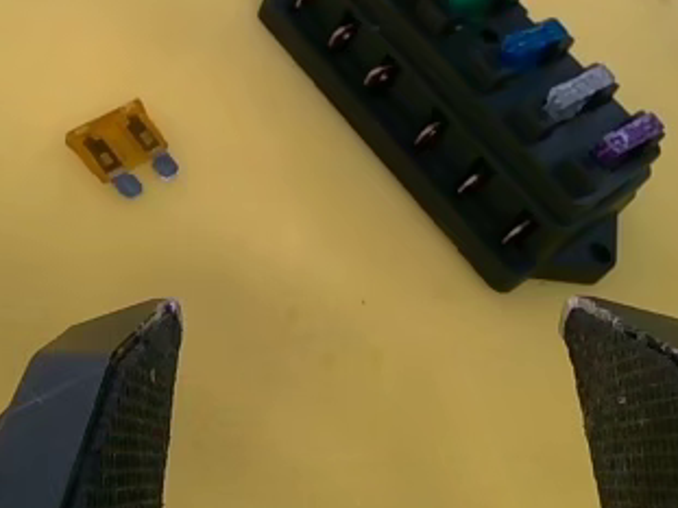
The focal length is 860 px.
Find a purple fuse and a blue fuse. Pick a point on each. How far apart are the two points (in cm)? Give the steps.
Purple fuse: pixel (624, 140), depth ≈ 17.7 cm
Blue fuse: pixel (537, 42), depth ≈ 18.2 cm
Offset in the image plane ≈ 2.7 cm
Depth offset = 18.2 - 17.7 = 0.5 cm
Total distance = √(offset in the image plane² + depth offset²) = √(2.7² + 0.5²) = 2.7 cm
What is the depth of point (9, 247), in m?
0.15
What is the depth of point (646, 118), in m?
0.18
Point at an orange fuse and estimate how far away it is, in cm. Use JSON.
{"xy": [123, 144], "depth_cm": 16.8}
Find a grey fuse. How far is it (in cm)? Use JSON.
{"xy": [583, 94], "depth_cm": 18.0}
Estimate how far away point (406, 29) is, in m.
0.18
